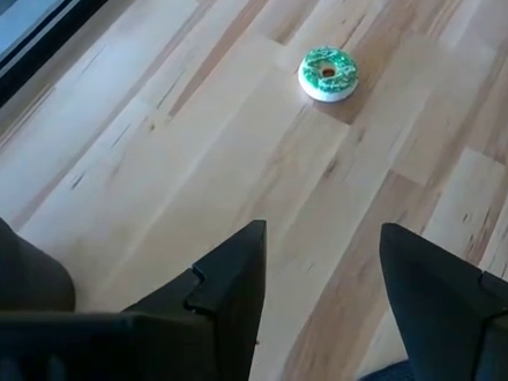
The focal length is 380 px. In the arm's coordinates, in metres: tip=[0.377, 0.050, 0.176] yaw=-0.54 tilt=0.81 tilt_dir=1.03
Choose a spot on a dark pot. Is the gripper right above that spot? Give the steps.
Dark pot: pixel (34, 283)
Spot straight below the gripper: (313, 312)
Gap right in the image ≈ -0.162 m
Gap up in the image ≈ 0.009 m
Image right, in the arm's axes = (cos(yaw), sin(yaw)) = (cos(-0.54), sin(-0.54)) = (0.858, -0.514)
Image up, in the arm's axes = (-sin(yaw), cos(yaw)) = (0.514, 0.858)
Move = gap right × image right + gap up × image up = -0.162 × (0.858, -0.514) + 0.009 × (0.514, 0.858) = (-0.134, 0.091) m
Target = tip + move = (0.377, 0.050) + (-0.134, 0.091) = (0.243, 0.141) m
Distance to move = √((-0.134)² + 0.091²) = 0.162 m
Lined up (within 0.02 m)? 0.162 ≥ 0.02, so no
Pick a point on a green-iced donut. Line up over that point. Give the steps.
Green-iced donut: pixel (329, 71)
Spot straight below the gripper: (313, 312)
Gap right in the image ≈ 0.017 m
Gap up in the image ≈ 0.189 m
Image right, in the arm's axes = (cos(yaw), sin(yaw)) = (cos(-0.54), sin(-0.54)) = (0.858, -0.514)
Image up, in the arm's axes = (-sin(yaw), cos(yaw)) = (0.514, 0.858)
Move = gap right × image right + gap up × image up = 0.017 × (0.858, -0.514) + 0.189 × (0.514, 0.858) = (0.112, 0.153) m
Target = tip + move = (0.377, 0.050) + (0.112, 0.153) = (0.489, 0.203) m
Distance to move = √(0.112² + 0.153²) = 0.190 m
Lined up before moving (within 0.02 m)? 0.190 ≥ 0.02, so no
